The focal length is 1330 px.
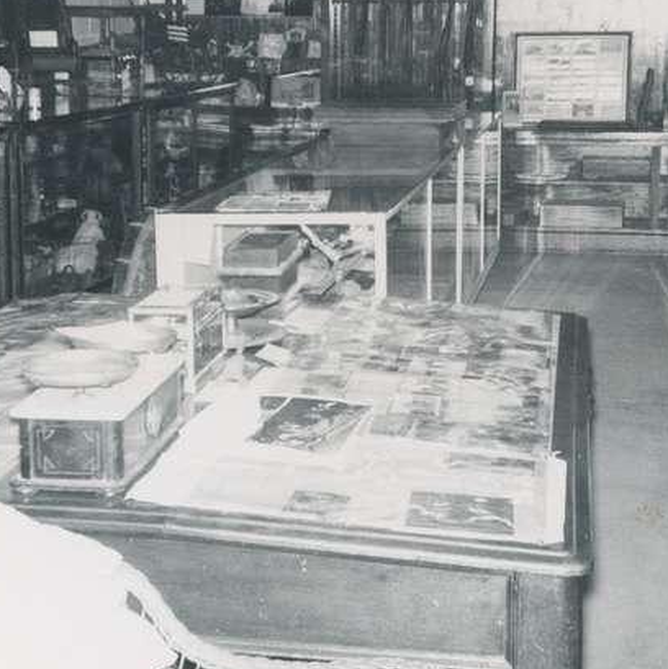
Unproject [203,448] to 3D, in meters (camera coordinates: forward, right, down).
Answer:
(2.34, -0.23, 0.20)

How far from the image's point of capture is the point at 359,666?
1882 mm

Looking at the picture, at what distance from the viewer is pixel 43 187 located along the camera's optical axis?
6.54 meters

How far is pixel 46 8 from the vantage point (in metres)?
7.50

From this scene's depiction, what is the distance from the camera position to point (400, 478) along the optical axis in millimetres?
2218

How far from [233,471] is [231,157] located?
24.1 feet

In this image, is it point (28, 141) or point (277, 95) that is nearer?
point (28, 141)

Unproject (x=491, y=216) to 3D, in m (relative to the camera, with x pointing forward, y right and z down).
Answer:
(8.92, 1.06, -0.79)

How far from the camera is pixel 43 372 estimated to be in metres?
2.19

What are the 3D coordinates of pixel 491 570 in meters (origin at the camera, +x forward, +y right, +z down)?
(1.95, 0.23, 0.34)

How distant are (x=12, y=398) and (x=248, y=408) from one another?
55 cm

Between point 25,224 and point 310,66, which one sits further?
point 310,66

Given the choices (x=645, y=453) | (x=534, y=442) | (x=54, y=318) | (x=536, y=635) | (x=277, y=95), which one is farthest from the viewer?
(x=277, y=95)

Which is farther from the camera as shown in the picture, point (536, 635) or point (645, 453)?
point (645, 453)

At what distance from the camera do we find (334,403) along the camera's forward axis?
2579mm

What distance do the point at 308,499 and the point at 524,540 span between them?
13.9 inches

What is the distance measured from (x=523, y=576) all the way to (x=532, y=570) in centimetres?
3

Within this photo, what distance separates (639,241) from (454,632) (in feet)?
26.7

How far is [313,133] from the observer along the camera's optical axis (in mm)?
9189

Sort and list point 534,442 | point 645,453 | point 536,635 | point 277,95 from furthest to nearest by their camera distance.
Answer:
point 277,95
point 645,453
point 534,442
point 536,635

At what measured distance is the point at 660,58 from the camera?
10.0 meters

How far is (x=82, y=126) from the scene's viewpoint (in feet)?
22.2

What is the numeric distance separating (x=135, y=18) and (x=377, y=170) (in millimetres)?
4046
